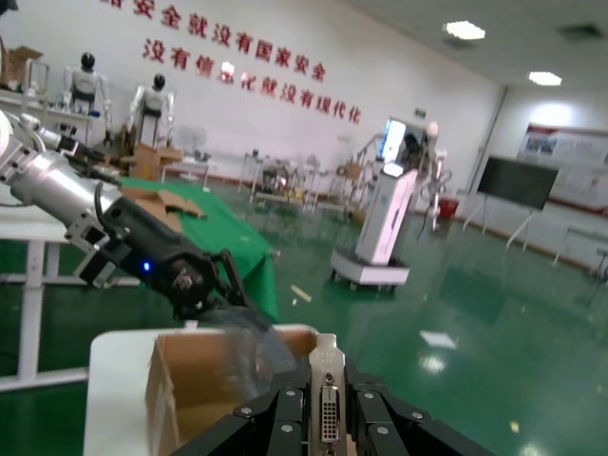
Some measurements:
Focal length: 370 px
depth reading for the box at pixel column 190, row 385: 0.70 metres
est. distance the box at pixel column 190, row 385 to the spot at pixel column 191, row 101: 5.96 metres
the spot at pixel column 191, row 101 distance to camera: 5.93 metres
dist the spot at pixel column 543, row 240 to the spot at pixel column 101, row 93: 8.32 metres
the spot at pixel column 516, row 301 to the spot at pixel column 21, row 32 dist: 7.29 metres
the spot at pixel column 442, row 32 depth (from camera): 6.53 metres
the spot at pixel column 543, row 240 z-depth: 7.43 metres
